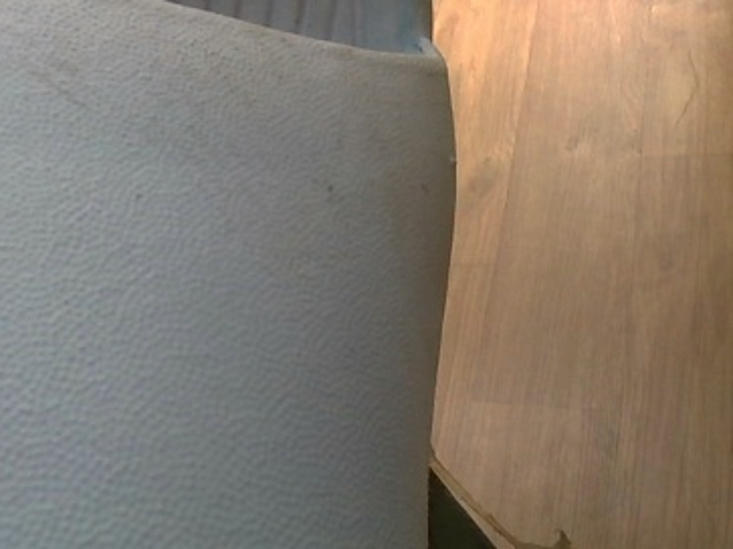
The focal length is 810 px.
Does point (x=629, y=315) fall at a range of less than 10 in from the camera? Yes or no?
No.

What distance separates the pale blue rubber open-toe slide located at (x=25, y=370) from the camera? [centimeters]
Roughly 5.8 cm from the viewpoint.

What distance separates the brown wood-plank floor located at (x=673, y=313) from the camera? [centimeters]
I'd estimate 60.7 cm.

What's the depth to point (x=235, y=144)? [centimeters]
6.8 cm or so.

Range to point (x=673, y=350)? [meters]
It's roughly 0.591 m from the lens.

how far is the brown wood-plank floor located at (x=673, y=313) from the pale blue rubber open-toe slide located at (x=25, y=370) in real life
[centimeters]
Somewhere around 60.3 cm.

